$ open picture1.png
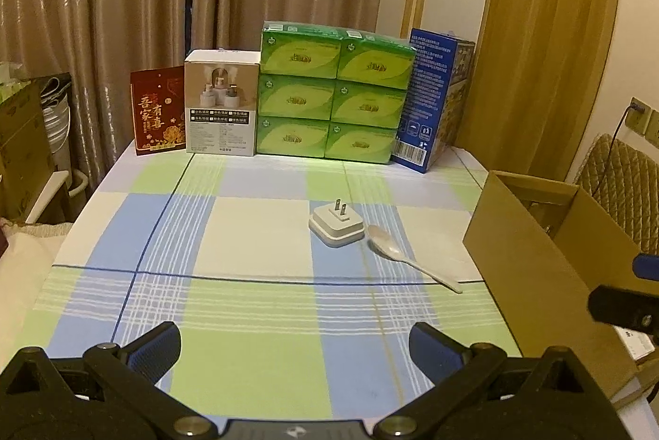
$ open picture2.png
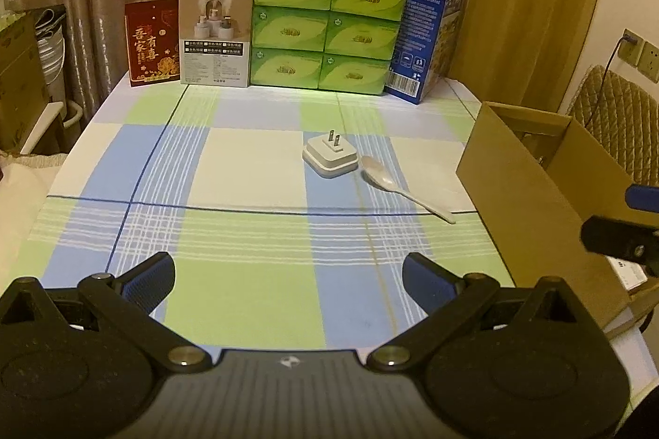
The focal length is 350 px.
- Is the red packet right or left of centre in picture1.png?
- Left.
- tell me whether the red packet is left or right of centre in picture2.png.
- Left.
